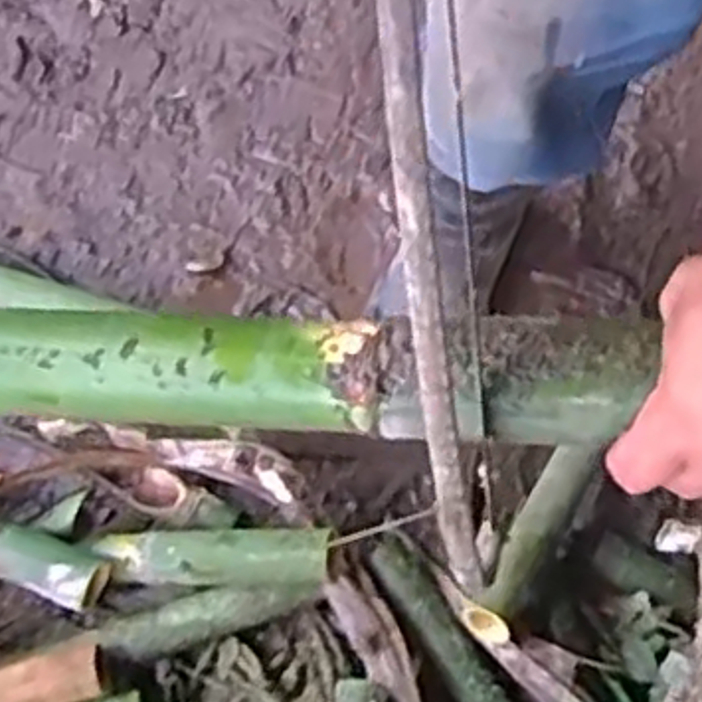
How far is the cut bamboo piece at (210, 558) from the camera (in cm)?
99.8
